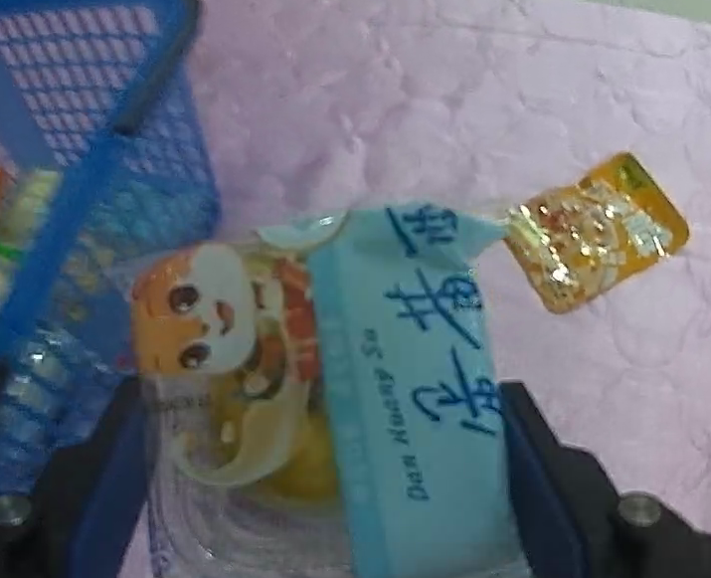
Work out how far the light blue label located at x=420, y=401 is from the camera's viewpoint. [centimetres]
Approximately 10.5 centimetres.

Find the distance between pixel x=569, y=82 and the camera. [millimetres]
344 millimetres, roughly.

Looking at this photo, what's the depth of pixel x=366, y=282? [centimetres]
Estimated at 11.3 centimetres.

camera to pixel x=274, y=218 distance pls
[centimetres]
Close to 31.6 centimetres.

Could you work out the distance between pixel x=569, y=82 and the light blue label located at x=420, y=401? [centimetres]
Somewhere around 30.5 centimetres.

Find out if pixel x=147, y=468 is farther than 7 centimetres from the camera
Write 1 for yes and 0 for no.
1

